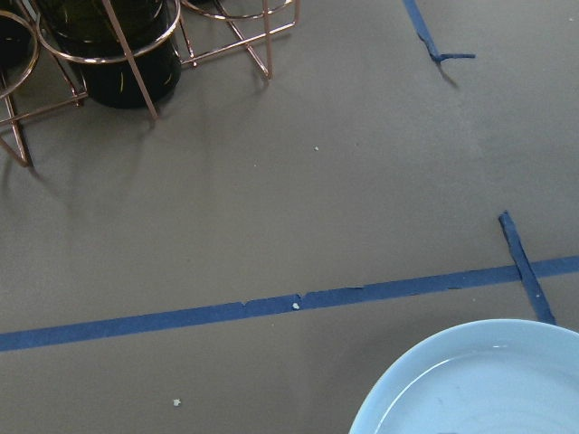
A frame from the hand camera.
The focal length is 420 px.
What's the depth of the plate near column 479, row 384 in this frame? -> 21.6 cm
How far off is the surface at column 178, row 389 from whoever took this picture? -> 21.4 cm
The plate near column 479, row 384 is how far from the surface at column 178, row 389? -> 15.4 cm
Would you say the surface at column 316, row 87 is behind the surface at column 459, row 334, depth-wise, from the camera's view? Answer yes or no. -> Yes
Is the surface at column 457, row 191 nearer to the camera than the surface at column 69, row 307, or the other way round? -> The surface at column 69, row 307
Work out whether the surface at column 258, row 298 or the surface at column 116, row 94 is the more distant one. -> The surface at column 116, row 94
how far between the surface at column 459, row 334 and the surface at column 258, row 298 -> 10.7 cm
